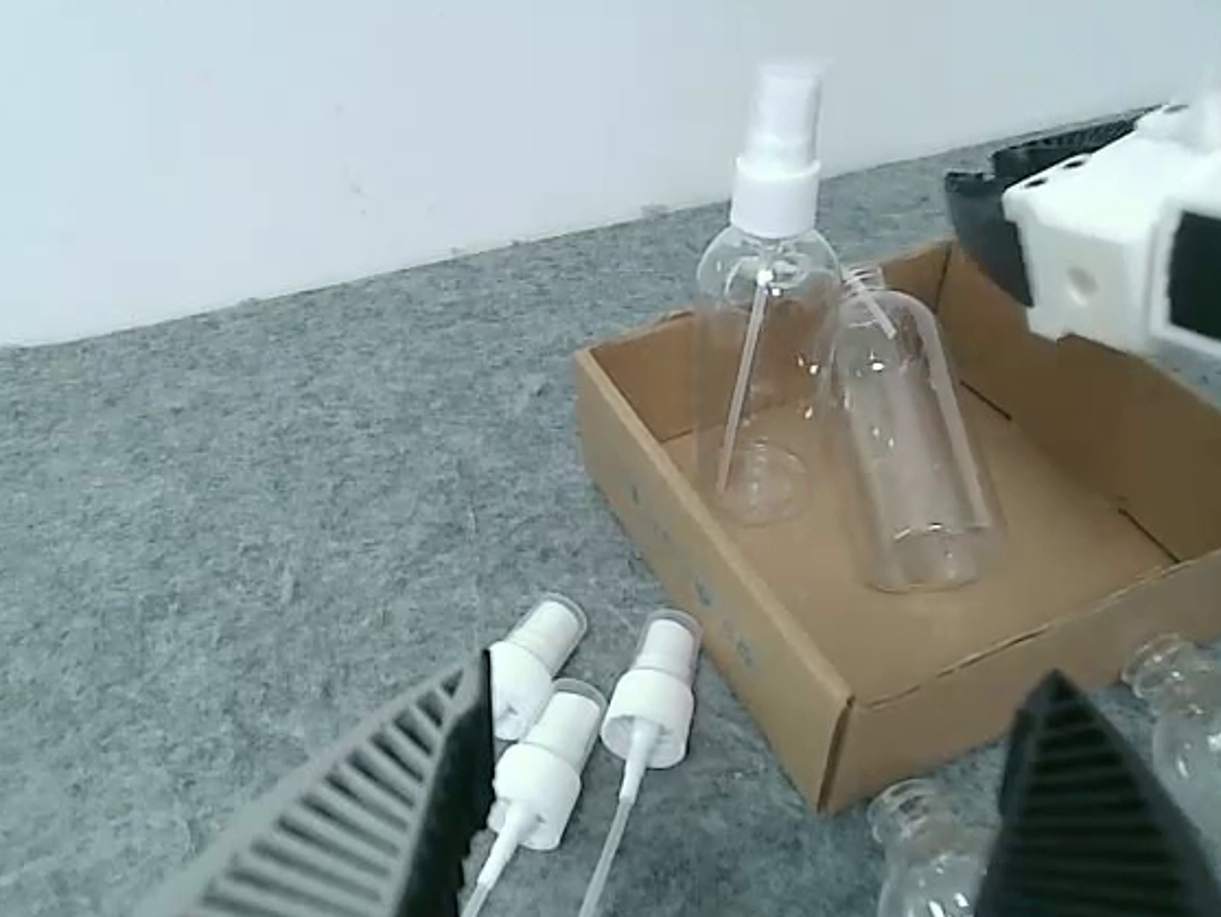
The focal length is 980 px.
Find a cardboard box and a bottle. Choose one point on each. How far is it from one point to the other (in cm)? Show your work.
Cardboard box: at (1154, 513), depth ≈ 35.6 cm
Bottle: at (769, 272), depth ≈ 31.2 cm
Offset in the image plane ≈ 16.4 cm
Depth offset = 35.6 - 31.2 = 4.4 cm
Distance = √(offset in the image plane² + depth offset²) = √(16.4² + 4.4²) = 17.0 cm
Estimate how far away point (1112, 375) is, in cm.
35.2
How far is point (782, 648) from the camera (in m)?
0.260
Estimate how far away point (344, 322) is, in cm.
51.5
